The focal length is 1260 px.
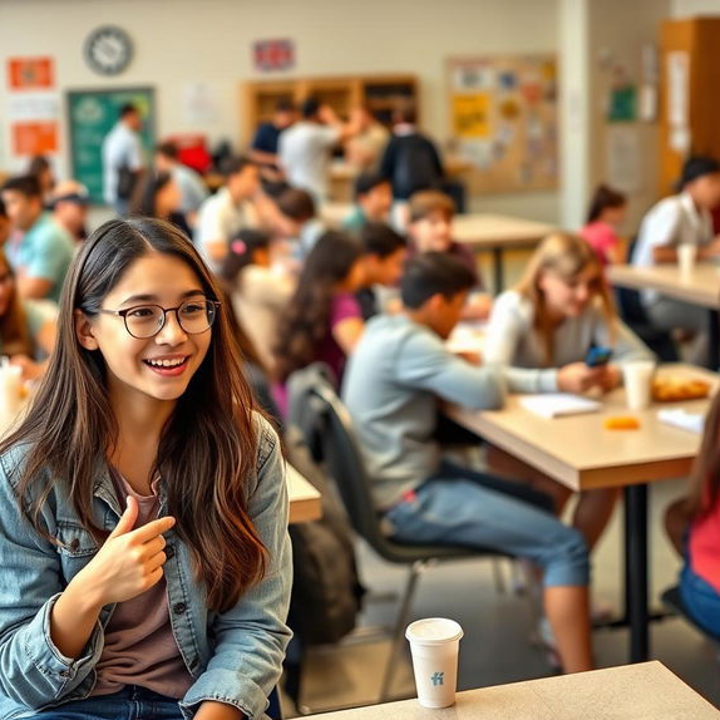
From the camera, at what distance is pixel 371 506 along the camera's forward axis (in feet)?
9.13

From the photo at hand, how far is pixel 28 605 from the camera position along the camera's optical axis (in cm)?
152

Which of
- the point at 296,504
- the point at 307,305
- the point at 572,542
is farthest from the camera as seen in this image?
the point at 307,305

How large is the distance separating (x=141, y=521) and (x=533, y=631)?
1864mm

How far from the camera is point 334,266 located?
3.76 meters

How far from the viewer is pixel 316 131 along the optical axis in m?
8.72

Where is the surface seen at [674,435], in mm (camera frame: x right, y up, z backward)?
(663, -160, -2661)

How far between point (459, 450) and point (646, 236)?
5.18 feet

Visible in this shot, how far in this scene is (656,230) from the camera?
5159 mm

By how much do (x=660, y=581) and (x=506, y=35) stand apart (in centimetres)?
773

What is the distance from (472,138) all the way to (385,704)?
969cm

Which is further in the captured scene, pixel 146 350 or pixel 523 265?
pixel 523 265

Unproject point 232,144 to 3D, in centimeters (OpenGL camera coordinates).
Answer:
(-104, 176, -1030)

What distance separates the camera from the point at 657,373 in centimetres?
326

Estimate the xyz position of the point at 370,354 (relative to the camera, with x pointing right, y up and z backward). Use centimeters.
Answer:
(2, 1, -294)

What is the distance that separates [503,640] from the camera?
3.22 m

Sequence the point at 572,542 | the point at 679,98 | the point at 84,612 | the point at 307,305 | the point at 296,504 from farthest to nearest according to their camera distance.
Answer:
the point at 679,98 > the point at 307,305 > the point at 572,542 > the point at 296,504 > the point at 84,612

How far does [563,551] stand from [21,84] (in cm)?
787

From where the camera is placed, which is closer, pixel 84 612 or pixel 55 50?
pixel 84 612

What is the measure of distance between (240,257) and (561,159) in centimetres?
669

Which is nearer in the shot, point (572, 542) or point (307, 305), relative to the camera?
point (572, 542)

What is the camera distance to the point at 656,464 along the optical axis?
2.48m

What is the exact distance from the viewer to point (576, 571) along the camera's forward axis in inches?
108
